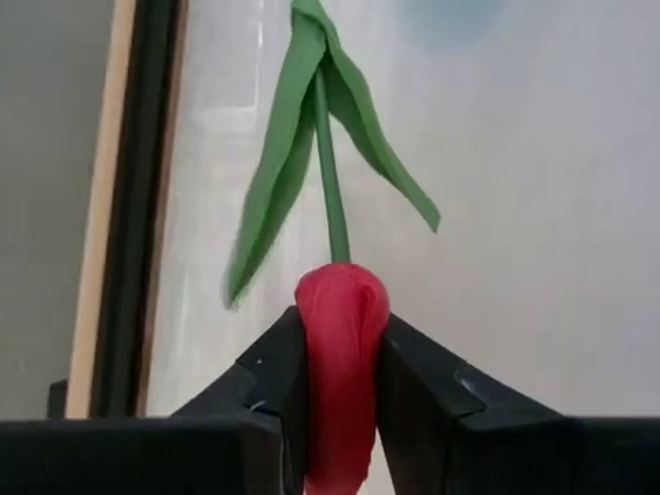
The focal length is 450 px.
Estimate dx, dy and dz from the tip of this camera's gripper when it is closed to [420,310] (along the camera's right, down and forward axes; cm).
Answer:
(4.8, 1.5, 14.4)

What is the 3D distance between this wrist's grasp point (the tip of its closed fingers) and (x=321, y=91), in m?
0.076

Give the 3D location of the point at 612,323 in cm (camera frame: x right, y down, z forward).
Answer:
(15.0, 4.1, 24.7)

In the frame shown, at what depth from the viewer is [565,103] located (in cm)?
25.8

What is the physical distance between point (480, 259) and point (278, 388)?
0.687 ft

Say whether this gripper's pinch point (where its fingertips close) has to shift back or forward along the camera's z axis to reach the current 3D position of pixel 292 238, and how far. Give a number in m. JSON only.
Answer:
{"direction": "forward", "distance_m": 0.151}

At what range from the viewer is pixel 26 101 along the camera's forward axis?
120.7 cm

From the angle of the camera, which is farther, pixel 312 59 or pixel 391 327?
pixel 312 59

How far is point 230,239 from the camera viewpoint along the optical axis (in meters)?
0.263

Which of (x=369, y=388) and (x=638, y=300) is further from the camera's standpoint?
(x=638, y=300)

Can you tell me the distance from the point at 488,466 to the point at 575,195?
241 mm

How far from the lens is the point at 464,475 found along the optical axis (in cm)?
5.5

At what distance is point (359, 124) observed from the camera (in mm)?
143

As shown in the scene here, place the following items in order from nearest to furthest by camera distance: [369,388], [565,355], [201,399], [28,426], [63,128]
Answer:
[28,426]
[201,399]
[369,388]
[565,355]
[63,128]

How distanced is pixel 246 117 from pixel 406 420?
231 millimetres

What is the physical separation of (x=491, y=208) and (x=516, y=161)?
30 millimetres

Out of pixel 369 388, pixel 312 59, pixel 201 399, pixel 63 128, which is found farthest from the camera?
pixel 63 128

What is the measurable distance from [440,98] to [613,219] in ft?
0.377

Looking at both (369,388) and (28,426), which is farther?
(369,388)

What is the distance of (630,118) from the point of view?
25.5cm

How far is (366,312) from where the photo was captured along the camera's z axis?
0.092 metres

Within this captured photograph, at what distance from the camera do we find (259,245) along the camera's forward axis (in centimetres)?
14.7

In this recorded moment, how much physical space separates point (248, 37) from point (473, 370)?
260 millimetres

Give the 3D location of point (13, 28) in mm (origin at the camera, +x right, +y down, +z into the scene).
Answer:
(-924, -640, 1227)

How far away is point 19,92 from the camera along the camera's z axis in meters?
1.212

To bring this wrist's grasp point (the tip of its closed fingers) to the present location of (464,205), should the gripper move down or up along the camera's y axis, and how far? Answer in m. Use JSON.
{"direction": "up", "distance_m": 0.044}

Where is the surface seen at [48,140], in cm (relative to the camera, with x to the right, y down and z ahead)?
(-79.0, -30.0, 119.2)
